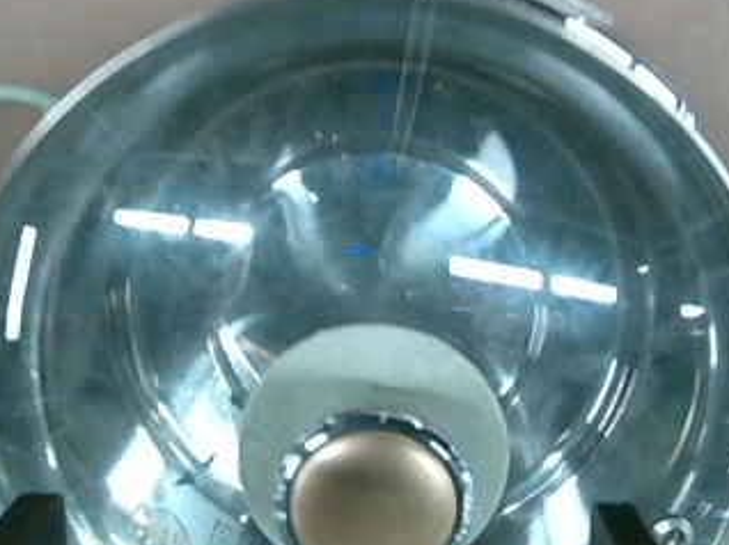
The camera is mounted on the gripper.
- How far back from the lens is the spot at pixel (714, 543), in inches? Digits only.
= 10.5
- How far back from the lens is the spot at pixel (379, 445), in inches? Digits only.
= 7.7
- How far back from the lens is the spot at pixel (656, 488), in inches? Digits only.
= 11.3
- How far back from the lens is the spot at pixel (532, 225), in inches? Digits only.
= 12.3
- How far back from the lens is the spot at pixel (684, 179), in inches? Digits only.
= 9.8
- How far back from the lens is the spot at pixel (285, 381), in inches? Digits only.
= 8.5
